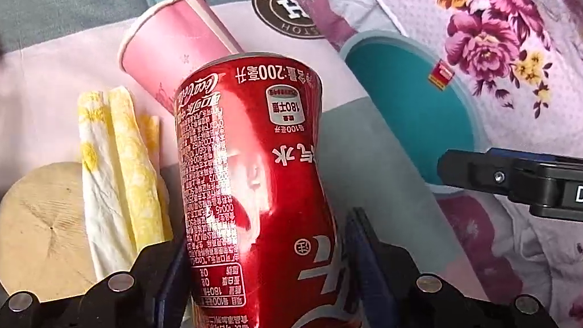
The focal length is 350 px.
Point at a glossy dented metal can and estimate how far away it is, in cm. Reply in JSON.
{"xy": [259, 210], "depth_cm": 9.0}
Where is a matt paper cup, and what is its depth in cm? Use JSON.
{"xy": [174, 45], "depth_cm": 18.6}
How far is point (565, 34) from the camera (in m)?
0.432
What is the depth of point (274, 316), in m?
0.081
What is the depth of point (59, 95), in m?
0.210
